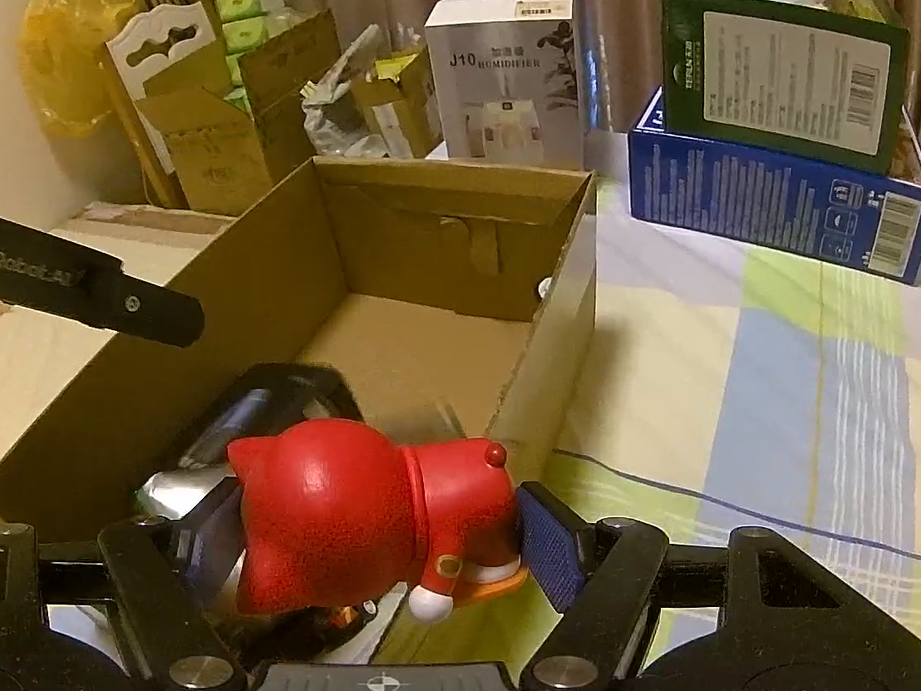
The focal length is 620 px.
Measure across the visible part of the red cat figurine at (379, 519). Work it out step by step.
True size ≈ 5.6 cm
Edge pixels: (241, 514), (518, 524)
Size in the image = sqrt((518 - 241)^2 + (524 - 514)^2) = 277 px
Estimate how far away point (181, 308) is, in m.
0.188
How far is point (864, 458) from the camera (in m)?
0.298
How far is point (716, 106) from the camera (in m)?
0.415
